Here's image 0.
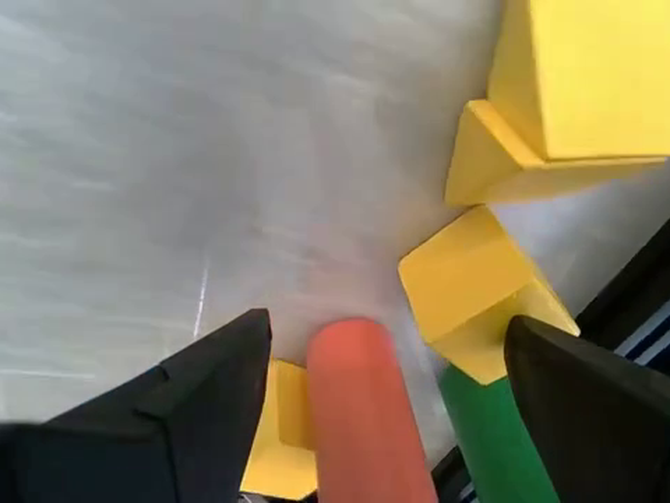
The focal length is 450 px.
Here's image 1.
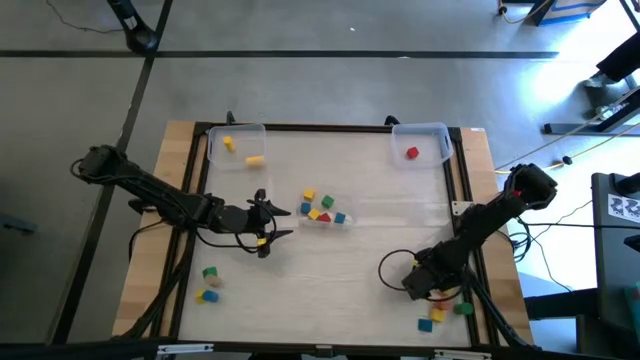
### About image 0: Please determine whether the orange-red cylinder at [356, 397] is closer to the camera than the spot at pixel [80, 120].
No

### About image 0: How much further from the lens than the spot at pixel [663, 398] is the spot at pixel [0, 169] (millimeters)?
~26 millimetres

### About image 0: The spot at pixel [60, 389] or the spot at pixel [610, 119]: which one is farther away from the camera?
The spot at pixel [60, 389]

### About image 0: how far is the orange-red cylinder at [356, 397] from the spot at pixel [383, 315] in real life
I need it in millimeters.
~25 millimetres

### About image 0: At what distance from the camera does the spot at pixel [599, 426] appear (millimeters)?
~72 millimetres

